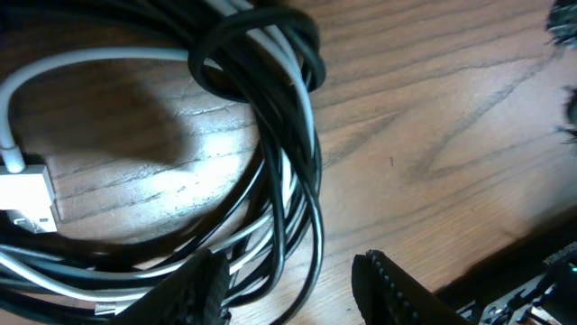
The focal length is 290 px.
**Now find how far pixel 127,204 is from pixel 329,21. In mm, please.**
I get 105 mm.

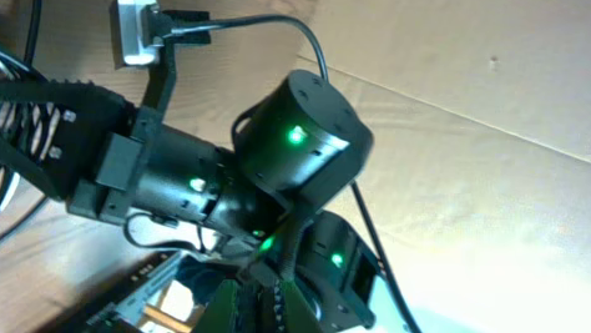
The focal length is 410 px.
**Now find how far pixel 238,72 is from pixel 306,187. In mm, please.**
I get 411 mm.

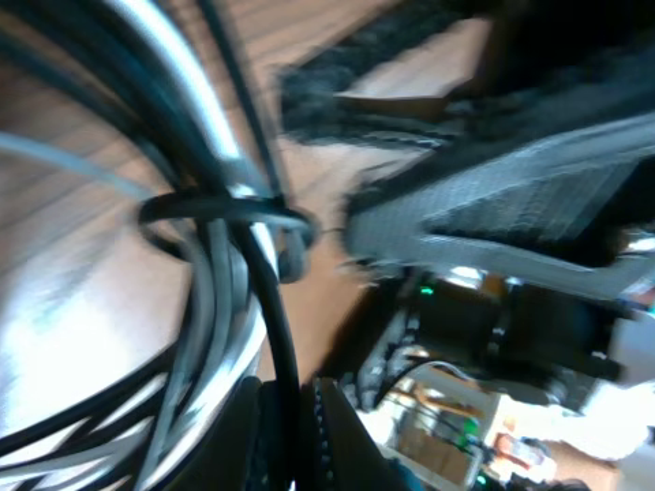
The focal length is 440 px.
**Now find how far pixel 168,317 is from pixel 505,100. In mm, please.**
I get 160 mm.

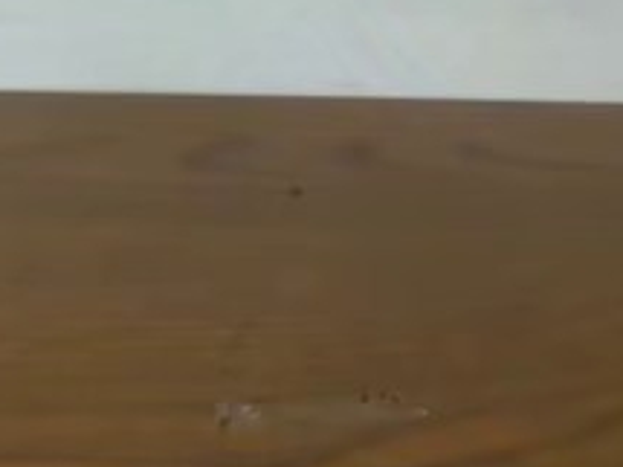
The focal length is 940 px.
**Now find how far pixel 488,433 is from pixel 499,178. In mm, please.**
I get 211 mm.

